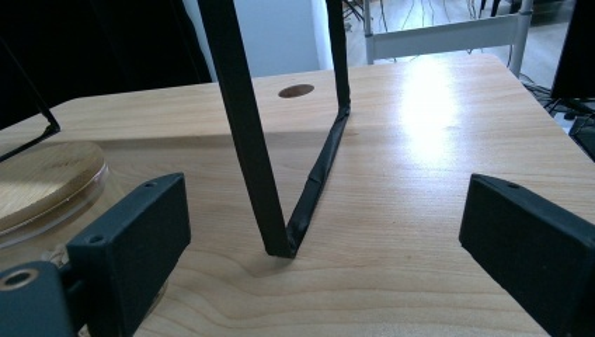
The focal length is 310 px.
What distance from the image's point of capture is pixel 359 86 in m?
0.383

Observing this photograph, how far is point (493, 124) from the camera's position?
249 mm

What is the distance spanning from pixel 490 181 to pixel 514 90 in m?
0.276

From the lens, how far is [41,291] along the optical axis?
0.166ft

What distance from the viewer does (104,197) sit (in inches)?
5.39

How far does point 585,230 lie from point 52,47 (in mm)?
1682

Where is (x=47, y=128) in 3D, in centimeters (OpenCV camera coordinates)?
(-37.8, -6.1, 45.8)

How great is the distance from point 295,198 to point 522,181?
14.5 centimetres

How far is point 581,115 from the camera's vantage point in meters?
1.080

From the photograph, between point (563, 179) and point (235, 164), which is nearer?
point (563, 179)

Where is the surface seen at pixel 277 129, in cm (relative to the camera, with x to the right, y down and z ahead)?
(-2.0, -4.1, 32.0)

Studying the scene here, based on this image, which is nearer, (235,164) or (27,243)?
(27,243)

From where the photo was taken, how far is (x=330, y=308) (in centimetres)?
14.3

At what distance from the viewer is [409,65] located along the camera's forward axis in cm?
41.9

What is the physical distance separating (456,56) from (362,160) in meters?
0.279

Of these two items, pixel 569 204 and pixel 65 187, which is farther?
pixel 569 204

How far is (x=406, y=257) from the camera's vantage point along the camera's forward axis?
158mm
